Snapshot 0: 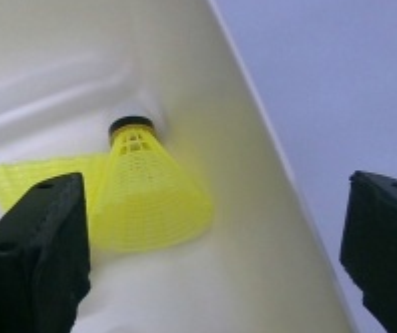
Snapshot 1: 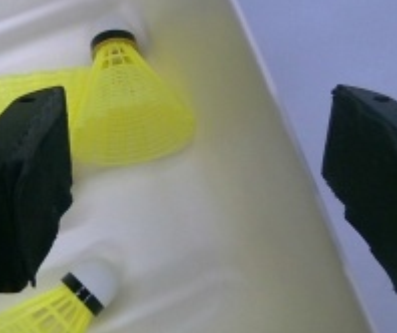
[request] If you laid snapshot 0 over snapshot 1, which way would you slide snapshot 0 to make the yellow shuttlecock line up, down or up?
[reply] up
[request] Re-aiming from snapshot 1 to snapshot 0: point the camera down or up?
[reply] up
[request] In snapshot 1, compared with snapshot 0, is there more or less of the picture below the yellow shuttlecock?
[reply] more
